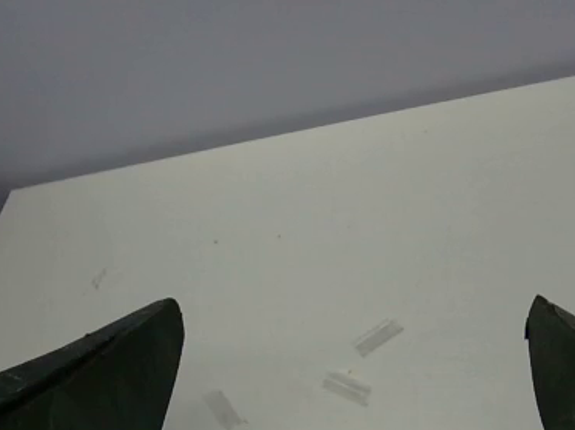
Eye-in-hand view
Q1. Compute the depth of the surface at <435, 57> in camera coordinates.
Options: 570.9cm | 60.9cm | 270.7cm | 128.4cm
A1. 60.9cm

Q2. how about the surface at <344, 83>, is it farther than 100cm from the camera
Options: Yes | No
A2. No

Q3. Of the surface at <326, 187> and the surface at <501, 352>, which has the smaller depth?
Options: the surface at <501, 352> | the surface at <326, 187>
A3. the surface at <501, 352>

Q4. Range to the surface at <477, 342>?
Options: 67.9cm | 47.9cm
A4. 47.9cm

